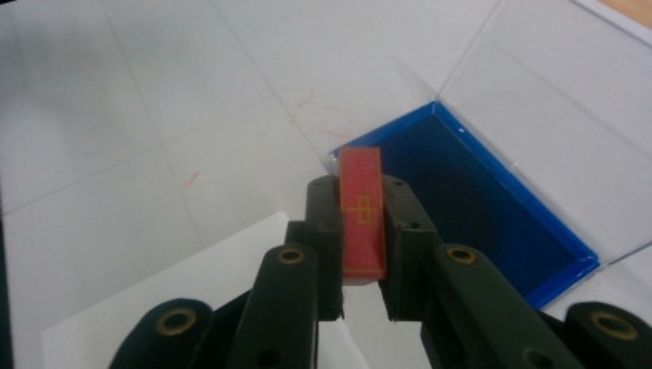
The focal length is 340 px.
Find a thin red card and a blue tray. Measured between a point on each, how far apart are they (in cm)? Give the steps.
Thin red card: pixel (363, 211), depth ≈ 8.9 cm
Blue tray: pixel (491, 208), depth ≈ 18.7 cm
Gap across the image ≈ 8.3 cm
Depth gap = 18.7 - 8.9 = 9.8 cm
Distance = √(gap across the image² + depth gap²) = √(8.3² + 9.8²) = 12.8 cm
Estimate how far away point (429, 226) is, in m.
0.077
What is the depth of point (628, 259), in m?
0.186
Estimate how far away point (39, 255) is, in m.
0.202
